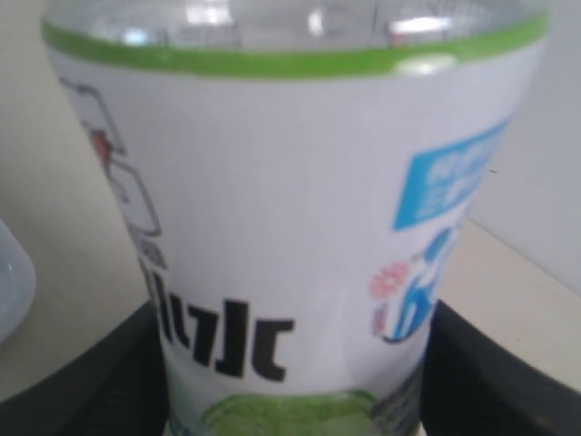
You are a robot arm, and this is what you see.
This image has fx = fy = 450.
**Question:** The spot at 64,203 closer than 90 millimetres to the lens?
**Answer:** no

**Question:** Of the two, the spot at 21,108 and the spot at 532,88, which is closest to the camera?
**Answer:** the spot at 21,108

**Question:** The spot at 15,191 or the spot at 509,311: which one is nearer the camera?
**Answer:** the spot at 15,191

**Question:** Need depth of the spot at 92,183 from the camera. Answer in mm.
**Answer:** 243 millimetres

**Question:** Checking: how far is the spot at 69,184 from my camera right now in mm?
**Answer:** 235 millimetres

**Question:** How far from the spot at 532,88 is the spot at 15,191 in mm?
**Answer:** 322 millimetres

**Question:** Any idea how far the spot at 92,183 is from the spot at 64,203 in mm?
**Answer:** 22 millimetres

